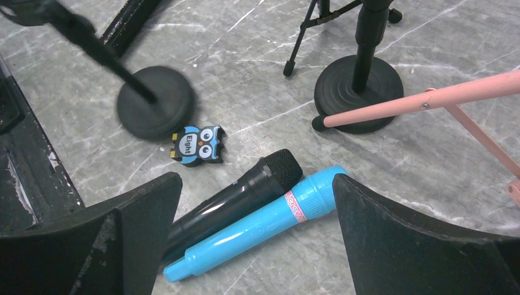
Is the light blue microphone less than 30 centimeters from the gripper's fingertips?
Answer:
yes
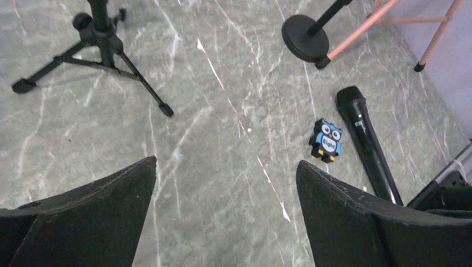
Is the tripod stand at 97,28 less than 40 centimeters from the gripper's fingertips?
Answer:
yes
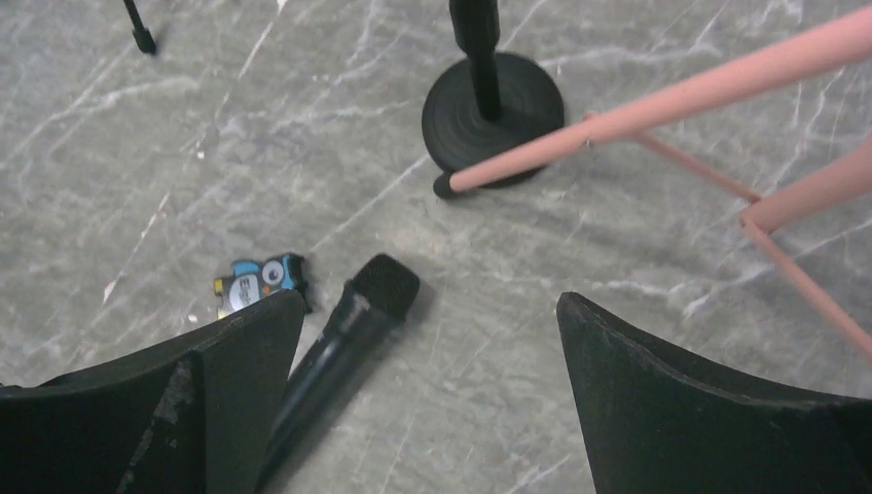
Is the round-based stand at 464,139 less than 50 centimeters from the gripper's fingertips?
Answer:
yes
